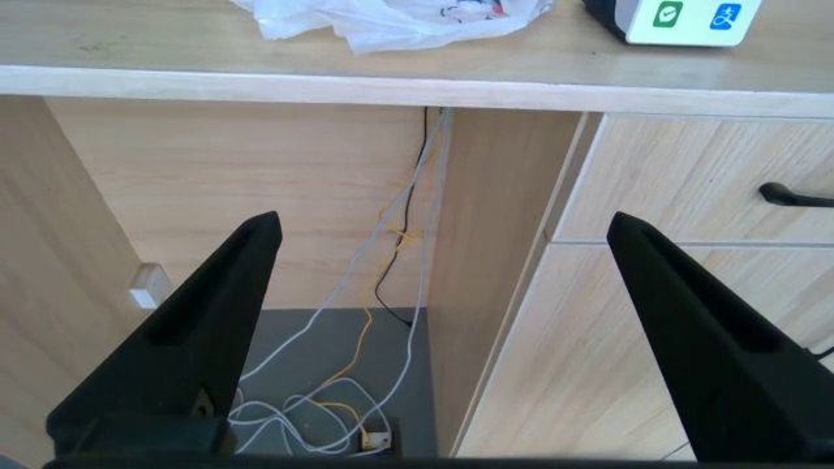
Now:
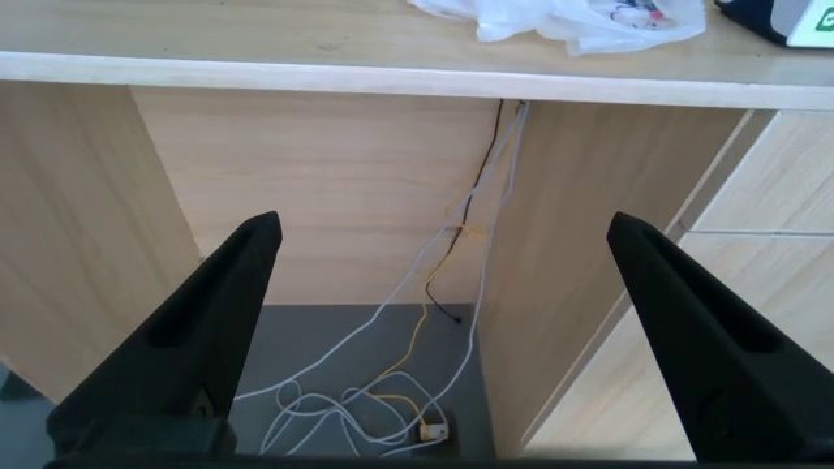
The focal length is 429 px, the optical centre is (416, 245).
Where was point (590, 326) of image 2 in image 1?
[493, 336]
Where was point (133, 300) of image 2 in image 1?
[49, 309]
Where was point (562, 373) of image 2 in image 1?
[476, 383]
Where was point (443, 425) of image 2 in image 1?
[386, 433]
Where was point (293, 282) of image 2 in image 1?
hidden
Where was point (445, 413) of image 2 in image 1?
[388, 421]
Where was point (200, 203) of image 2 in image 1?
[131, 208]
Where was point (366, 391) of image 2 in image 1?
[310, 398]
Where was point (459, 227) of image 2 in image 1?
[401, 230]
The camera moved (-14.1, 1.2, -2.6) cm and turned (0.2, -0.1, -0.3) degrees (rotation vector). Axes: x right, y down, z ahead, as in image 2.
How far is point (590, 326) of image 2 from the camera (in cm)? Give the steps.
Match in image 1: (493, 336)
Lens distortion: small
Corrected for the turn = (493, 336) rotated by (-0.2, 0.1, 0.3) degrees = (493, 338)
Parallax in x = 493 − 590 = -97 px
Pixels from centre = 493 − 416 = 77 px
Depth = (focal length × move right − pixels from centre × move ahead) ÷ parallax = (429 × (-14.1) − 77 × (-2.6)) ÷ (-97) = (-6048.9 − (-200.2)) ÷ (-97) = -5848.7 ÷ (-97) = 60.3 cm
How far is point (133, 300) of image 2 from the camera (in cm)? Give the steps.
Match in image 1: (49, 309)
Lens distortion: small
Corrected for the turn = (49, 309) rotated by (-0.2, 0.1, 0.3) degrees = (50, 309)
Parallax in x = 50 − 133 = -83 px
Pixels from centre = 50 − 416 = -366 px
Depth = (focal length × move right − pixels from centre × move ahead) ÷ parallax = (429 × (-14.1) − (-366) × (-2.6)) ÷ (-83) = (-6048.9 − 951.6) ÷ (-83) = -7000.5 ÷ (-83) = 84.3 cm
